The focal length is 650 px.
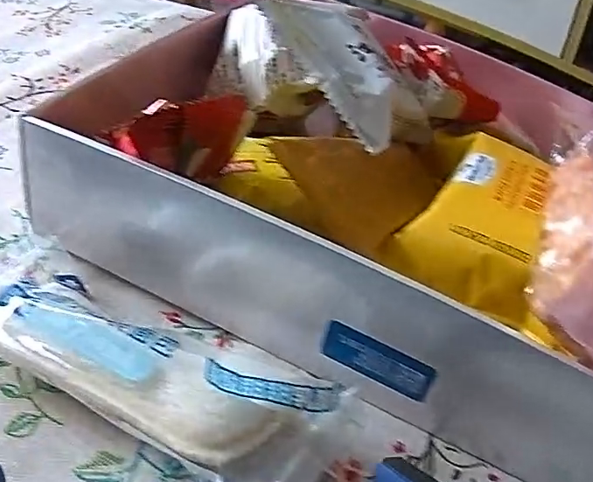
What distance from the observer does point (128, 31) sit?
14.24 inches

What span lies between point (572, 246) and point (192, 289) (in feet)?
0.349

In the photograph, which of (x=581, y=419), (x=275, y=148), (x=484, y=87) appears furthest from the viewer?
(x=484, y=87)

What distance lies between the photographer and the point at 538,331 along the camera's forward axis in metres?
0.171

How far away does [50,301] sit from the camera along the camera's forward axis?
0.160 m

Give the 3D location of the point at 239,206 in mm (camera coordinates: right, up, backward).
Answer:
(-14, 9, -164)

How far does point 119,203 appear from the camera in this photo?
7.15 inches

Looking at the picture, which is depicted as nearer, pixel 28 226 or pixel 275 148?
pixel 275 148

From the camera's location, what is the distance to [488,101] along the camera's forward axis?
0.831 feet

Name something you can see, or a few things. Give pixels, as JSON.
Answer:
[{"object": "long clear-plastic cake wrapper", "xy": [125, 385]}]

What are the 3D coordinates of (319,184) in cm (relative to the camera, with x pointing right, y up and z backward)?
(0.7, 1.6, -18.0)

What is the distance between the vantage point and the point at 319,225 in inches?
6.79

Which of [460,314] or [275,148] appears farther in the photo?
[275,148]

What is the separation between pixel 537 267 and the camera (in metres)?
0.163

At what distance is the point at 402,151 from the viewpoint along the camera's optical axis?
8.68 inches

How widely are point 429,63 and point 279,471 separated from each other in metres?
0.173

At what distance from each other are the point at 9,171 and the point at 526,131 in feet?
0.782
